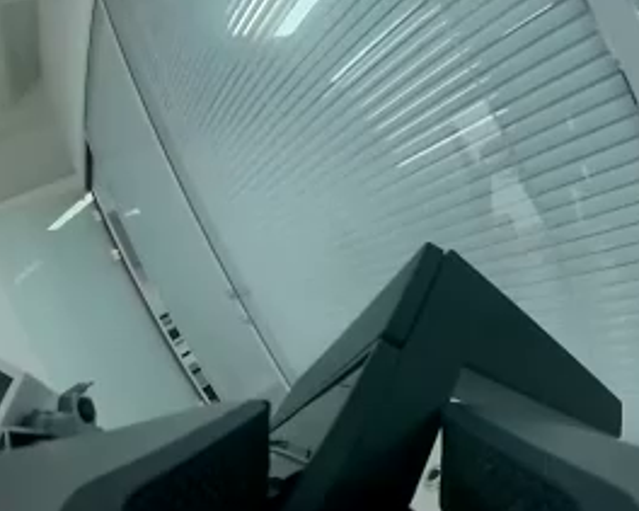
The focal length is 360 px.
[request] From where this photo was taken, how far away is the surface at (136, 76)?
[reply] Around 113.4 cm.
[request] As seen in the photo, which lies farther from the camera: the surface at (265, 354) or the surface at (366, 437)?
[reply] The surface at (265, 354).
[request] Depth estimate for the surface at (451, 357), please.
[reply] Around 9.4 cm.
